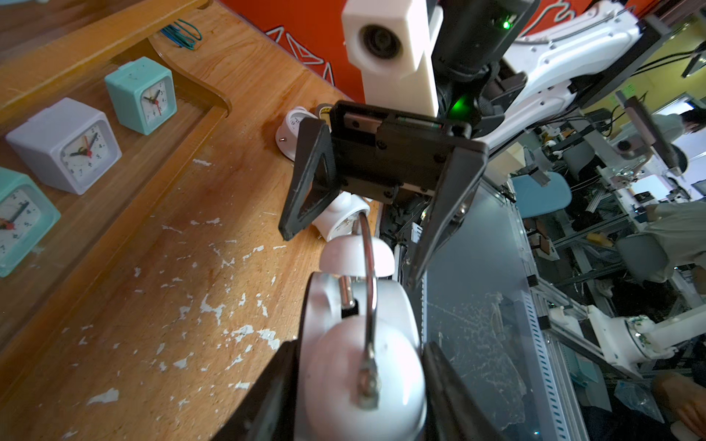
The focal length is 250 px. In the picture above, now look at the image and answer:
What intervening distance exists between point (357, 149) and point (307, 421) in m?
0.152

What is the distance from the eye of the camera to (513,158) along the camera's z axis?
0.840 metres

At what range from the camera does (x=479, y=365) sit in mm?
445

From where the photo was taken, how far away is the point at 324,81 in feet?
2.021

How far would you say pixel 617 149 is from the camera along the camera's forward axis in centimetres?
63.1

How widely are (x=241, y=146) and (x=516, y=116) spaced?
1.504 feet

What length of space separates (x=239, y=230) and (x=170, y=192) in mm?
91

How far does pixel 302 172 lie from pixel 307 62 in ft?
2.127

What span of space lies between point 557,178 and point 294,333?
1780mm

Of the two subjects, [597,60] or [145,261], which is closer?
[145,261]

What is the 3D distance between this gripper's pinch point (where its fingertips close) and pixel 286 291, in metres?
0.254

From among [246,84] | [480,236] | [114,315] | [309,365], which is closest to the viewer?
[309,365]

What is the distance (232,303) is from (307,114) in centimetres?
31.6

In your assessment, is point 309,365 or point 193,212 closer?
point 309,365

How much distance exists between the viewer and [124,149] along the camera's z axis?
0.296 meters

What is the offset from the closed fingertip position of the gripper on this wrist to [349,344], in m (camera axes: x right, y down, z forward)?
(-0.002, -0.014, -0.022)

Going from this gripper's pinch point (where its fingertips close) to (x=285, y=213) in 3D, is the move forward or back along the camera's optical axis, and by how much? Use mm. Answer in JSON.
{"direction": "forward", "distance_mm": 54}

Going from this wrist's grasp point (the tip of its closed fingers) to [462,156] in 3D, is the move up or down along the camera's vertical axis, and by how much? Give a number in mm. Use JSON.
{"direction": "up", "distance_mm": 83}

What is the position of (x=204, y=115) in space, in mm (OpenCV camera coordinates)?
(-230, -139, 375)

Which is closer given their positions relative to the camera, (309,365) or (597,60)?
(309,365)

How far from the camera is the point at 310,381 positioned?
69 mm

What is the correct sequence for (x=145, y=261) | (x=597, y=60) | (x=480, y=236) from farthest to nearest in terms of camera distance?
(x=480, y=236), (x=597, y=60), (x=145, y=261)

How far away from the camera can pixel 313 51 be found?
65.7cm

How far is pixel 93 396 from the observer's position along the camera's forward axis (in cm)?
20.4

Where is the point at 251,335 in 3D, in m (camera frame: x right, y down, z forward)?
(-0.120, 0.131, 0.283)

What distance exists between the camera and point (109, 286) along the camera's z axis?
0.239m

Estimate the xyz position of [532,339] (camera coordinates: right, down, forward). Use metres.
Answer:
(0.403, 0.272, 0.569)
